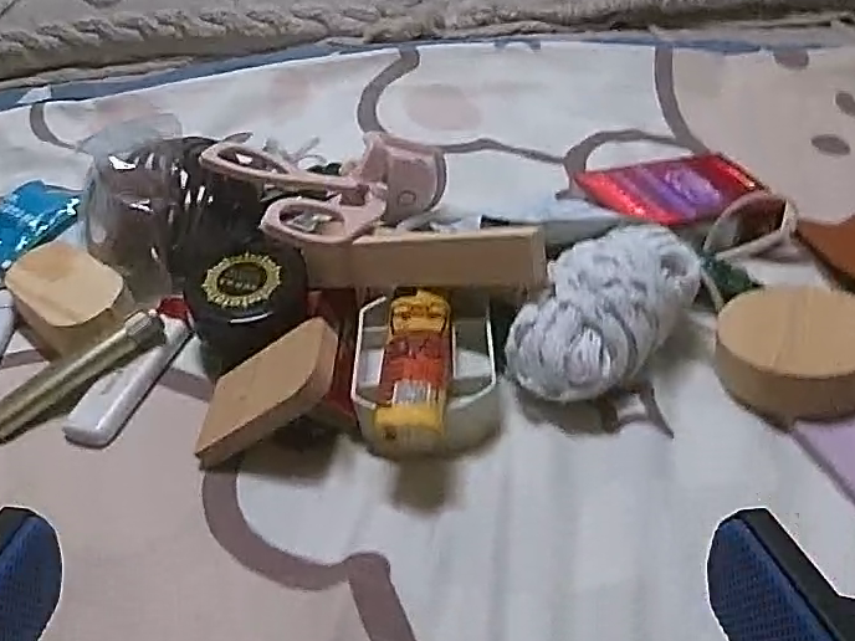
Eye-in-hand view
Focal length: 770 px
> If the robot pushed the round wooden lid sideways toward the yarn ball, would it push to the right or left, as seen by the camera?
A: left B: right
A
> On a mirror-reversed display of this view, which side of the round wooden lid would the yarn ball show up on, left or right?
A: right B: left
A
